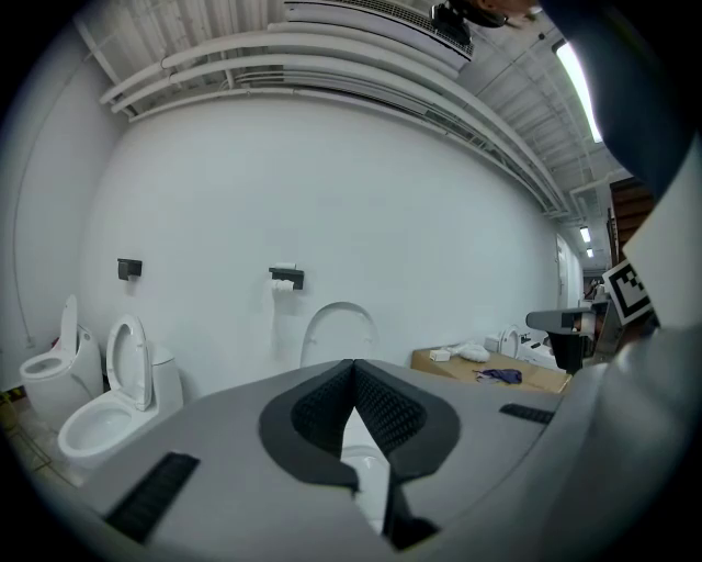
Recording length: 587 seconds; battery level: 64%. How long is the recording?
The recording is 587 seconds long.
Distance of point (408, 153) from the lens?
~105.8 centimetres
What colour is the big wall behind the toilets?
White
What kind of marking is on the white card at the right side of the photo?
A black-and-white square marker pattern
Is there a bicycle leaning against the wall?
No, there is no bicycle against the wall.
